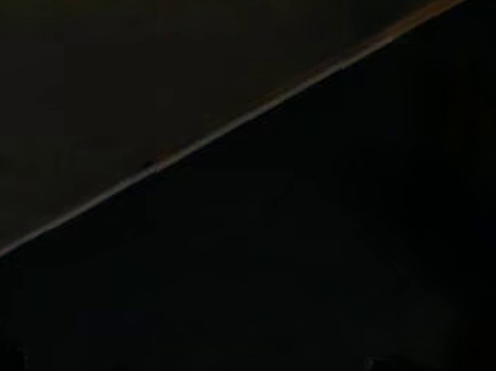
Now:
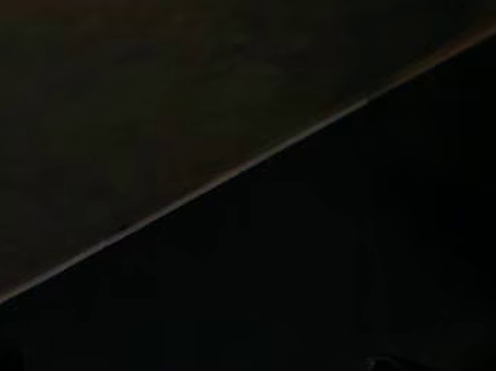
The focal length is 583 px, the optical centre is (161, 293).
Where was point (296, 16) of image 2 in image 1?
out of view
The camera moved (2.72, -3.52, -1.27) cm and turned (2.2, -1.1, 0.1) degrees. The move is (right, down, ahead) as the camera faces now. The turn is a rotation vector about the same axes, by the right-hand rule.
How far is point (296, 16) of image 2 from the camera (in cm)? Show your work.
Same point in image 1: out of view, so can't triangulate
Estimated depth ≈ 37.7 cm
